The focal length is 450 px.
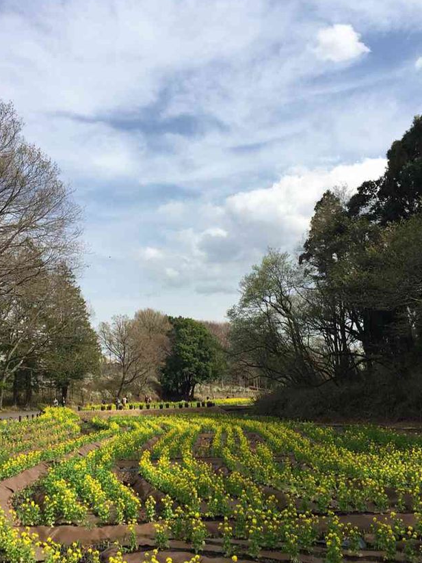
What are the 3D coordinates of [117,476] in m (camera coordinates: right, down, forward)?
(-1.89, 3.95, 8.94)

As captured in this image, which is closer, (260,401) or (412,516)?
(412,516)

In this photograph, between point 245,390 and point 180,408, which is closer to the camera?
point 180,408

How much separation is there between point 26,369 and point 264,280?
23.3 metres

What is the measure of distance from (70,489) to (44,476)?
203 centimetres

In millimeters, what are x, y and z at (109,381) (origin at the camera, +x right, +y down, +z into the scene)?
(-12286, 12104, 53829)

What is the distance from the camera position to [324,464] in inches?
339

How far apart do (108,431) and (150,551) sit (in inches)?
447

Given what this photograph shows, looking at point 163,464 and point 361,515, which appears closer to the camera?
point 361,515

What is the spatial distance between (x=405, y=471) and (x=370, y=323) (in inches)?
747

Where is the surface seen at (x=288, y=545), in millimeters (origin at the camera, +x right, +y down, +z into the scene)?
(833, 2822, 4652)

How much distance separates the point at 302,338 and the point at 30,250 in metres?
19.1

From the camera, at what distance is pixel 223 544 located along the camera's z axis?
4.82 meters

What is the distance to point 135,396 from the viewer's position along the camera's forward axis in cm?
5105

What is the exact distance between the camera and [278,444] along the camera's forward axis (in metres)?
11.8

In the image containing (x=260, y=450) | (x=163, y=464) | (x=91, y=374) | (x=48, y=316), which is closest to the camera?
(x=163, y=464)

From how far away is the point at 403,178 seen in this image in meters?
23.2

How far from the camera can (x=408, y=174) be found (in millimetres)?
22654

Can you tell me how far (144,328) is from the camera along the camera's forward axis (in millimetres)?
57965

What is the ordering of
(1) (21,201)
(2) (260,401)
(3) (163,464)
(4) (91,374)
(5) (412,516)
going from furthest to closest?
(4) (91,374) → (2) (260,401) → (1) (21,201) → (3) (163,464) → (5) (412,516)

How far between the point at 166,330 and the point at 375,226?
40842 mm

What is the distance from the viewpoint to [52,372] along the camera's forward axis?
132 feet

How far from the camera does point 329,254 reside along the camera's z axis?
27.8 meters
